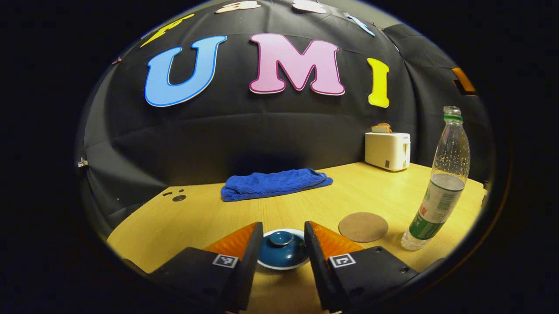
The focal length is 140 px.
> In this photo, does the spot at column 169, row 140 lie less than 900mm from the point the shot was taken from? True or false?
True.
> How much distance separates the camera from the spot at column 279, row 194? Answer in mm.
398mm.
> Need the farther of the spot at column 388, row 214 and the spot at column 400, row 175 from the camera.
The spot at column 400, row 175.
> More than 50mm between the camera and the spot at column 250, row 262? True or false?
True.
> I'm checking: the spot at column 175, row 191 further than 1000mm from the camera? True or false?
False.
